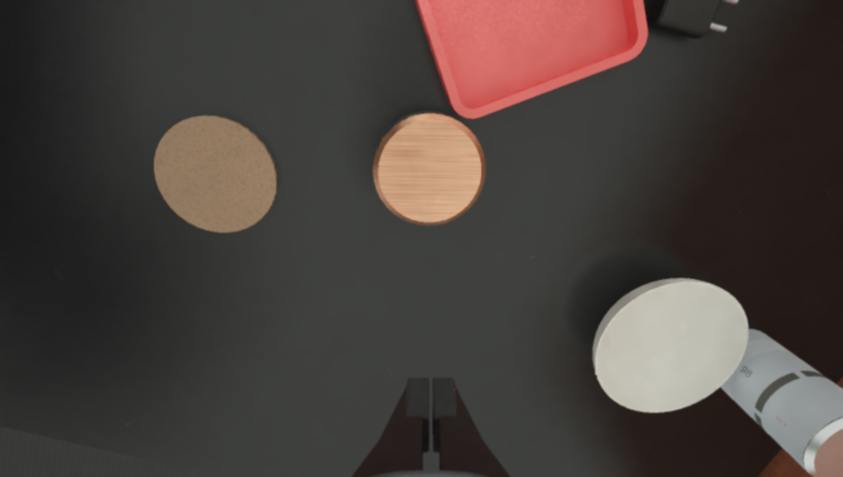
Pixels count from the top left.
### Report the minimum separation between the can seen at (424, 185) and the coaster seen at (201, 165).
Approximately 80 mm

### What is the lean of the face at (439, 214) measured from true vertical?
Approximately 90°

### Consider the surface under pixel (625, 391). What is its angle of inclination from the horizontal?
Approximately 59°

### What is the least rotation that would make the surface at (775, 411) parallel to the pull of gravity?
Approximately 0°

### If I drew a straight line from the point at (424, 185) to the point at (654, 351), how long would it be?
Approximately 292 mm

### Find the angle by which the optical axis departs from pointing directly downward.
Approximately 21°

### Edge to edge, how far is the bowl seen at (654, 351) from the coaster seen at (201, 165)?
Approximately 299 mm

